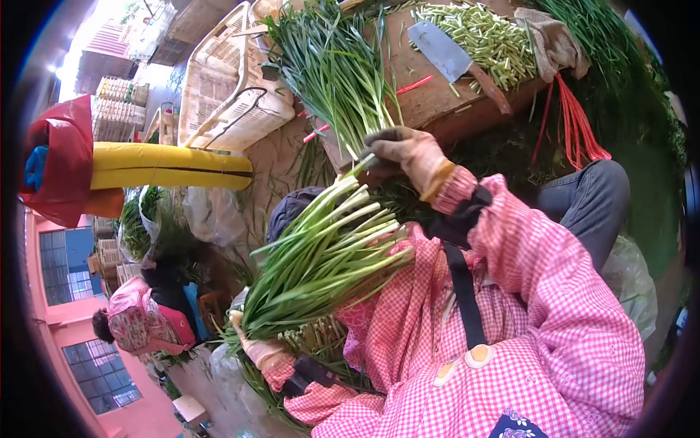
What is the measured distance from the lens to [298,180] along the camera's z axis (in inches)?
34.84

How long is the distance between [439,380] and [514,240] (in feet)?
0.575

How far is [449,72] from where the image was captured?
14.19 inches

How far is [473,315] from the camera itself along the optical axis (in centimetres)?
26.9

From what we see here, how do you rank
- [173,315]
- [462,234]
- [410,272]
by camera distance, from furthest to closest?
[173,315] > [410,272] > [462,234]

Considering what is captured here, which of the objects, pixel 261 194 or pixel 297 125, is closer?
pixel 297 125

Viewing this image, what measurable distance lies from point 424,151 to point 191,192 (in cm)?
107.4

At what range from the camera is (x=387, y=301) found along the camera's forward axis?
1.056ft

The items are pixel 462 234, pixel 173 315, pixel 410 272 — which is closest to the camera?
pixel 462 234

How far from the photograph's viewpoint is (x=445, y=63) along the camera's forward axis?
358 mm

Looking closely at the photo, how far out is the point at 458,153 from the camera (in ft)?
1.760

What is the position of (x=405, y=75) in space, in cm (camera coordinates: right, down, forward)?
(10.4, -30.9, 40.2)

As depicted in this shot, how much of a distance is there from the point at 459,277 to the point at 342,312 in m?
0.197

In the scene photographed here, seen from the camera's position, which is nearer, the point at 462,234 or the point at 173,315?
the point at 462,234

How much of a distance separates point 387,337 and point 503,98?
0.471 meters

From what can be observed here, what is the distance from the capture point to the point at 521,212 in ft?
0.686

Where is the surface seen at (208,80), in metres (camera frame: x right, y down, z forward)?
(-0.785, -0.734, 0.819)

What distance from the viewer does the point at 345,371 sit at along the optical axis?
1.311ft

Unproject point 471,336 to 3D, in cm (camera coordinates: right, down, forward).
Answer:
(15.8, 16.2, 25.0)

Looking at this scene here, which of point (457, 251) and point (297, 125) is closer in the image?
point (457, 251)

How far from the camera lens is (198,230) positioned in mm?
940

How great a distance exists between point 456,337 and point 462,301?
0.181 feet

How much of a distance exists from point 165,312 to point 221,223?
54.3cm
